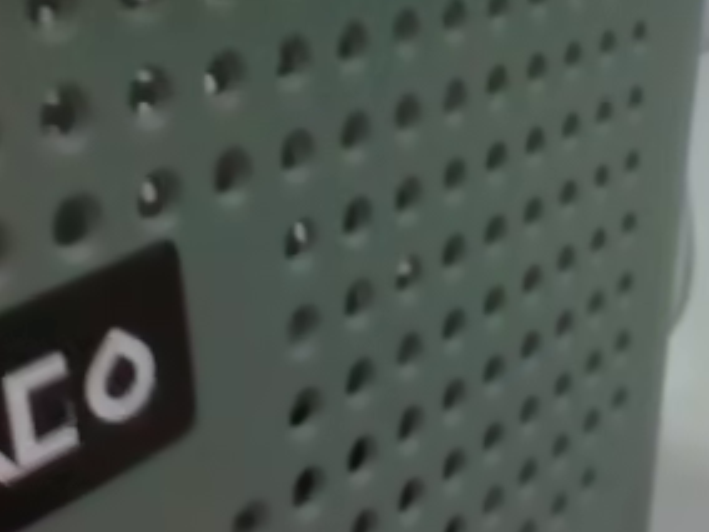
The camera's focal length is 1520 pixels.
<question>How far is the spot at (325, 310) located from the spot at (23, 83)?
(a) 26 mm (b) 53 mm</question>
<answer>b</answer>
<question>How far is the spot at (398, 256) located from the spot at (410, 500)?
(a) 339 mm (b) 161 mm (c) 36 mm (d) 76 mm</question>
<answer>c</answer>
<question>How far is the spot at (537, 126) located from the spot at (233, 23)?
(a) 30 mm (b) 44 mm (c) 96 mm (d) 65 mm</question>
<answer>d</answer>
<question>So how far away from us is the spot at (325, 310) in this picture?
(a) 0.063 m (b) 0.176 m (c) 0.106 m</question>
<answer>b</answer>
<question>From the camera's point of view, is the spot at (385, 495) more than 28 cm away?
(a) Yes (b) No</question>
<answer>b</answer>
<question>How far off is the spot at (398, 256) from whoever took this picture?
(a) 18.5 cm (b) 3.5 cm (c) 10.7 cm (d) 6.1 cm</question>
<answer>a</answer>
